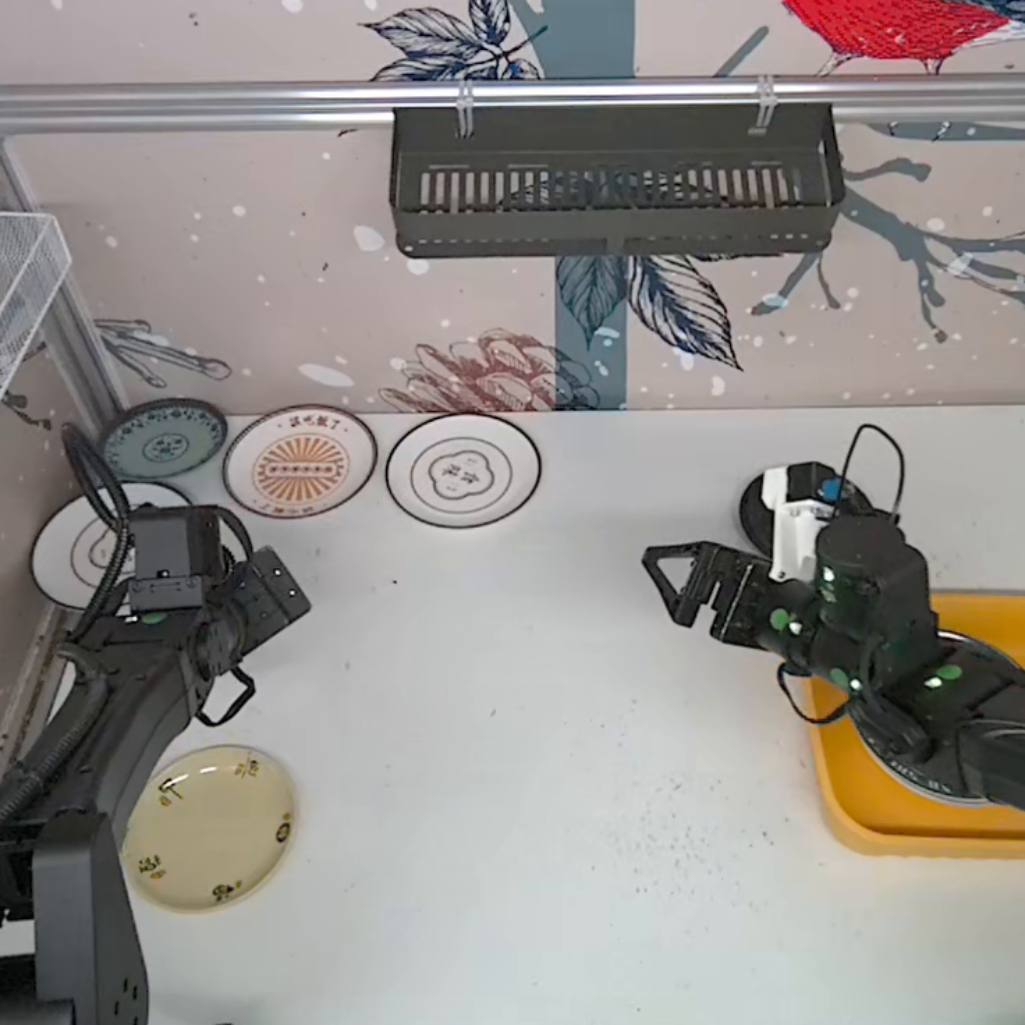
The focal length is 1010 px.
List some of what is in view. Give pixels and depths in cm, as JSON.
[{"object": "white plate brown cloud", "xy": [447, 472], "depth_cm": 116.5}, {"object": "small teal plate", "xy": [159, 437], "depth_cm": 120.8}, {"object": "orange sunburst plate", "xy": [290, 461], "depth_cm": 118.5}, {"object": "black hanging wire basket", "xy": [471, 178], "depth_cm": 95.2}]
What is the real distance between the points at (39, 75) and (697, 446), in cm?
78.1
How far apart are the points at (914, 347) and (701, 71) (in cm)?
44.1
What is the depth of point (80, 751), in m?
0.52
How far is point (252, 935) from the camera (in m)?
0.86
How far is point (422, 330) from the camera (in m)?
1.18
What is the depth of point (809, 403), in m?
1.24
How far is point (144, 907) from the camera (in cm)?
85.7
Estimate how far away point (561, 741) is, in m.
0.96
